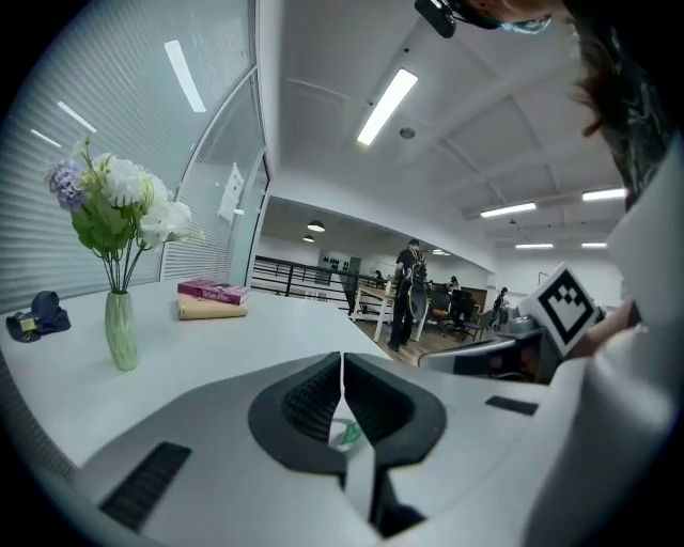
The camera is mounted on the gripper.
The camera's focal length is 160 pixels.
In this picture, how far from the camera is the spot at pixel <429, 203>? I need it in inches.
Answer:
147 inches
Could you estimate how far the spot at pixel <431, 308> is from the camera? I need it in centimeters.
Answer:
371 centimeters
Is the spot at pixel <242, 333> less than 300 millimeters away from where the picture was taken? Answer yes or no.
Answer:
No
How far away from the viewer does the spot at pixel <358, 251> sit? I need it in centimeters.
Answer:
464 centimeters
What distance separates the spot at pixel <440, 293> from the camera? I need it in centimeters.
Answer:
371 centimeters
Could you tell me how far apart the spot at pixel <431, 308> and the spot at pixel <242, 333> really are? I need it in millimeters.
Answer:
4247 millimeters
